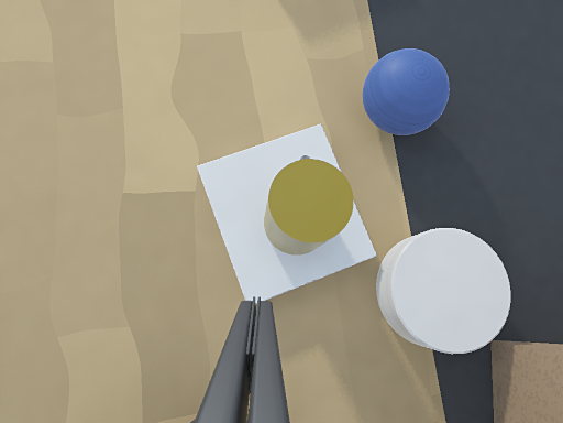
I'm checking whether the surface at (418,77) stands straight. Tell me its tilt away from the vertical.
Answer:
81 degrees
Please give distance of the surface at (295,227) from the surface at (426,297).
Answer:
7 centimeters
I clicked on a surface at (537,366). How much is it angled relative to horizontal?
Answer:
90 degrees
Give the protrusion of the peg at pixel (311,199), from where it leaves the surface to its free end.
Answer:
5 centimeters
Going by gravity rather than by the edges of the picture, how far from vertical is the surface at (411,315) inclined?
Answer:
90 degrees
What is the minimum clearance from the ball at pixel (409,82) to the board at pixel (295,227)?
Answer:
2 centimeters
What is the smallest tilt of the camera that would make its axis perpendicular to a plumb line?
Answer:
78 degrees
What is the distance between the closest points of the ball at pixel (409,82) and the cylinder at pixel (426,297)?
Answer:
5 centimeters
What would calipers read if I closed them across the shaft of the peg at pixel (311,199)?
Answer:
3 centimeters
